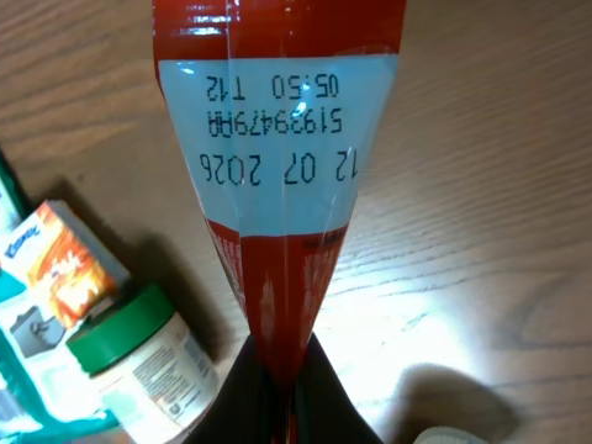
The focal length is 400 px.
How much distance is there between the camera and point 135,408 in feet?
0.752

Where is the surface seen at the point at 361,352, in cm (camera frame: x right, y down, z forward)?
(4.5, 8.9, 27.7)

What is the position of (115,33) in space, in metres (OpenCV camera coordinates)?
(-0.112, -0.117, 0.240)

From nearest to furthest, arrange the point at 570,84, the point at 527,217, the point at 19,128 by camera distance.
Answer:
the point at 570,84
the point at 527,217
the point at 19,128

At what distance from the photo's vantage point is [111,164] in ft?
0.863

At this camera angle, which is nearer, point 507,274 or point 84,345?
point 84,345

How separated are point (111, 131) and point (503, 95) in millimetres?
238

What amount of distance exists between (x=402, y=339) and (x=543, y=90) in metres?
0.169

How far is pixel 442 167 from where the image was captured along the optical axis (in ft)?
0.780

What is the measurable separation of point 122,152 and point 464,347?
0.259 meters

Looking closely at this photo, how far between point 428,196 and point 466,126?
0.146ft

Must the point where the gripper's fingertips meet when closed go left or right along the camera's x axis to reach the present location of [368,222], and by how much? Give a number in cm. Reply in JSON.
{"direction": "right", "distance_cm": 5.0}

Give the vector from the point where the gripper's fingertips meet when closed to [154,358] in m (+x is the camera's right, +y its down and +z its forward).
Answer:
(-0.078, 0.046, 0.138)

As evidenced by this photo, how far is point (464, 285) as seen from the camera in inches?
10.04

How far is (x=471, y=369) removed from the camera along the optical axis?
27.0 centimetres

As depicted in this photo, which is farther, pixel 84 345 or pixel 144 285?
pixel 144 285

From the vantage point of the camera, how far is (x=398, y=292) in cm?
26.2

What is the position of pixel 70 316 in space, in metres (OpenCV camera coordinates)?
(-0.148, 0.062, 0.254)

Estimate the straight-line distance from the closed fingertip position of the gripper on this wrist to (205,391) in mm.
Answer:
178

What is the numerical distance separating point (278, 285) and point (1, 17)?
29.5 centimetres

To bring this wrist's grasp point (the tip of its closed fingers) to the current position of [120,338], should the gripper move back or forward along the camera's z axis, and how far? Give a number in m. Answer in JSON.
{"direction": "forward", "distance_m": 0.132}

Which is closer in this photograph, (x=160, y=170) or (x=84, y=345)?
(x=84, y=345)

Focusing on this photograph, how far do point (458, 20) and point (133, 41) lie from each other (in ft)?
0.617

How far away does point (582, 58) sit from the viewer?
21.5 cm

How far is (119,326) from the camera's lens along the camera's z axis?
0.227 meters

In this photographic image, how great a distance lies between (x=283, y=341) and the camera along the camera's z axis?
71 millimetres

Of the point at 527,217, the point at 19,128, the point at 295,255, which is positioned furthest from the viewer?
the point at 19,128
